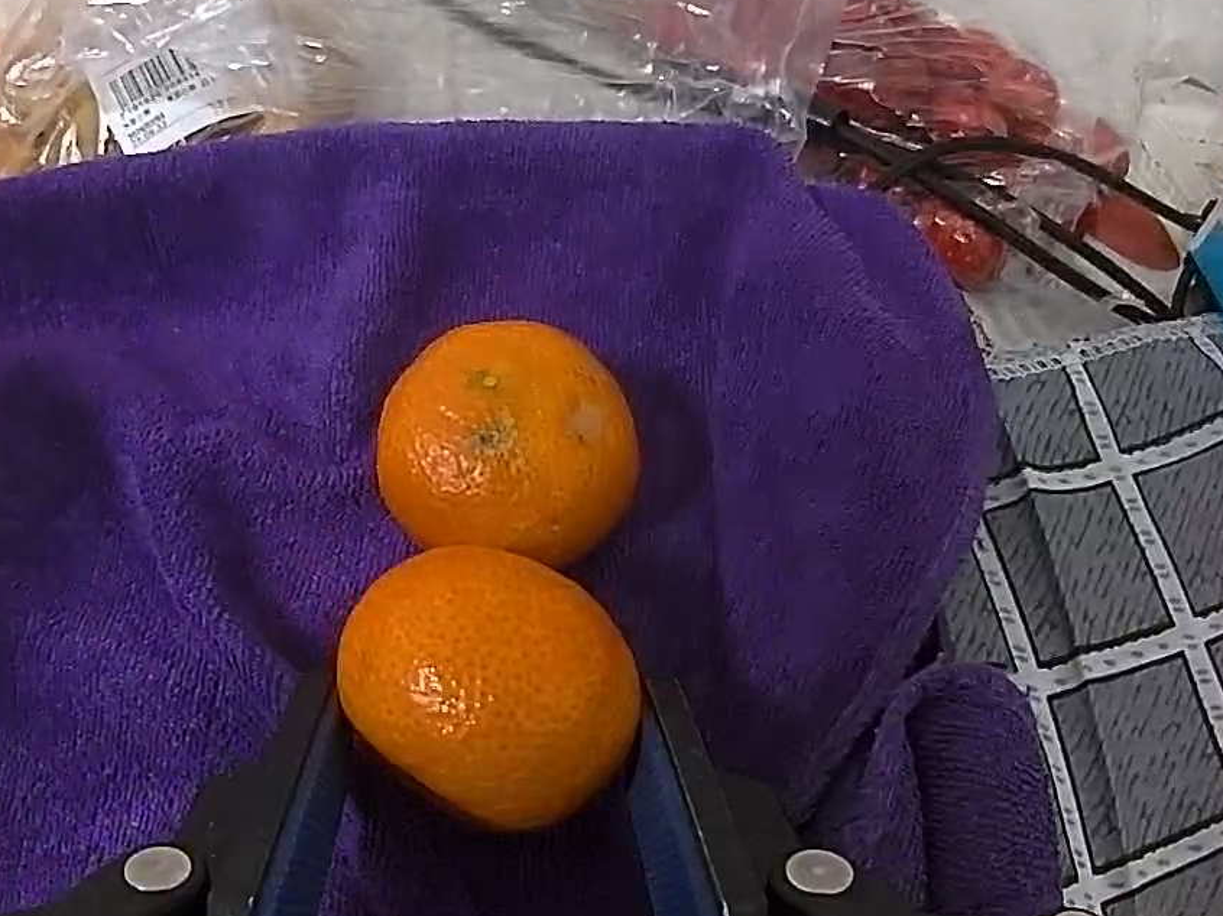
### Check whether the width of the orange at column 483, row 669 is under 3 inches. Reply YES or NO.
YES

### Report the depth value at the orange at column 483, row 669.
4.0 inches

